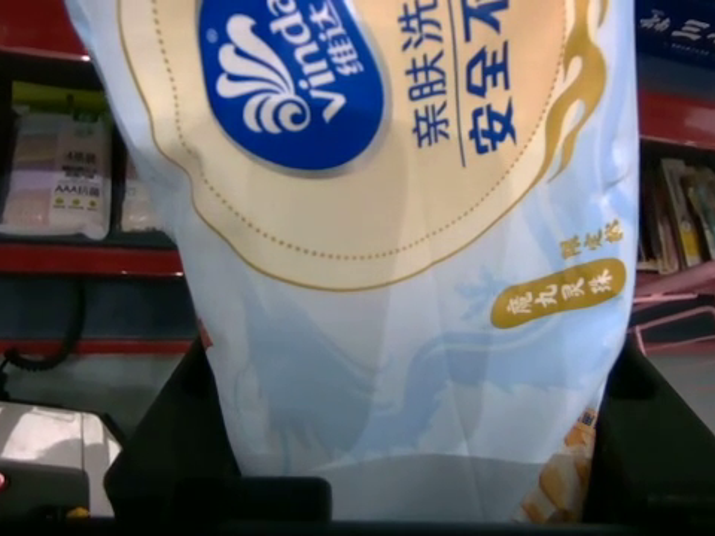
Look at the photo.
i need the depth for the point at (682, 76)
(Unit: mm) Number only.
418
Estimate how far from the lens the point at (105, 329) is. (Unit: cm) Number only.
98.3
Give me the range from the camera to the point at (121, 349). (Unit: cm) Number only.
99.1
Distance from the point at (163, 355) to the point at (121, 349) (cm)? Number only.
8.3
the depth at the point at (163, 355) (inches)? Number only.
40.7
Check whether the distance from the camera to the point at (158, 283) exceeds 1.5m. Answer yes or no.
no
